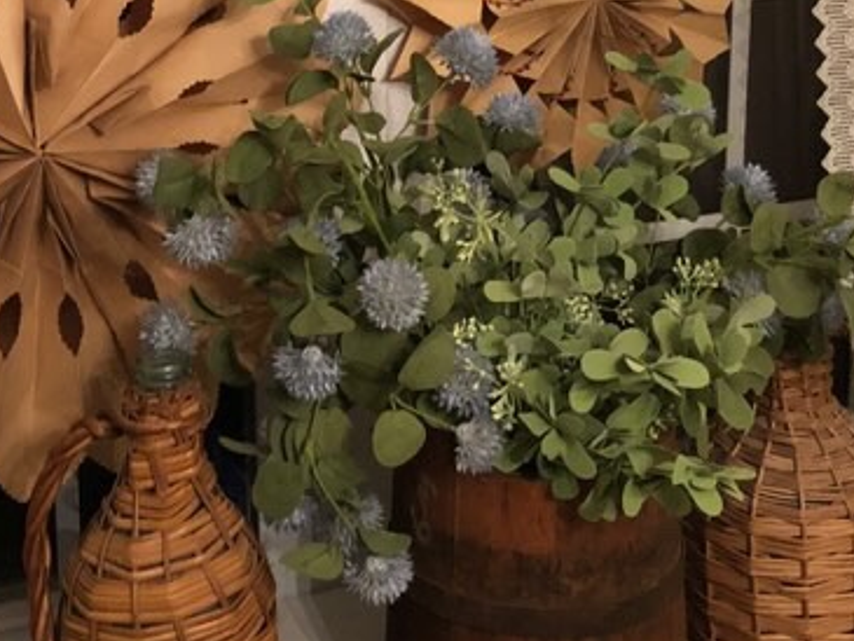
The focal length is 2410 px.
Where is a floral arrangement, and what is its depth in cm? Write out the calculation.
Position in the image: (457, 286)
Edges: (167, 155), (742, 473)
Apparent size = √((742 − 167)² + (473 − 155)²) = 657 px
True size ≈ 44.2 cm
Distance = focal length × true size ÷ apparent size = 2410 × 44.2 ÷ 657 = 162.1 cm
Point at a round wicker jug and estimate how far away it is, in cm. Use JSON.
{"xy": [803, 616], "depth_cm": 176.2}
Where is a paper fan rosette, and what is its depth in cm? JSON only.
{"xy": [33, 127], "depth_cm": 168.5}
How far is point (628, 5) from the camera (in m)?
1.891
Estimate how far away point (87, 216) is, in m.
1.723
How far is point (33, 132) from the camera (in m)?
1.684
